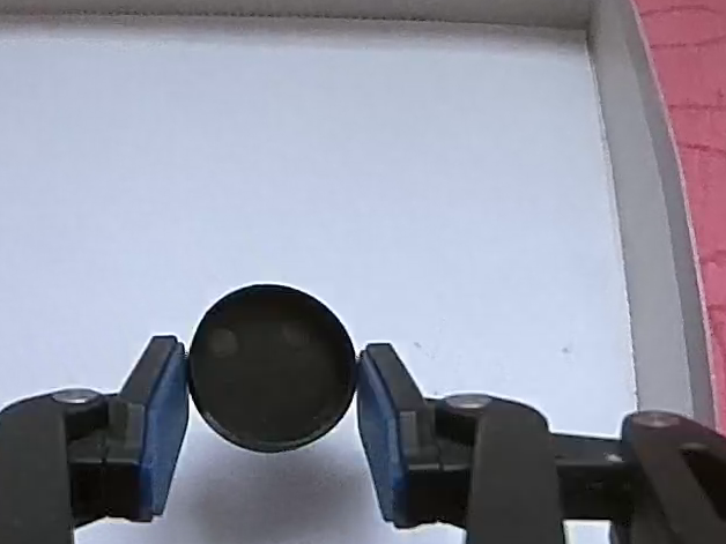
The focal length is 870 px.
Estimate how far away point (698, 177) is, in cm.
22.6
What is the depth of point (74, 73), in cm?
28.3
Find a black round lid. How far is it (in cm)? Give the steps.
Position in the image: (269, 357)
Edge pixels: (272, 284), (272, 452)
Apparent size = 452 - 284 = 168 px
True size ≈ 3.0 cm
Depth = focal length × true size / apparent size = 870 × 3.0 / 168 = 15.5 cm
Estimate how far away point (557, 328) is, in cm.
19.6
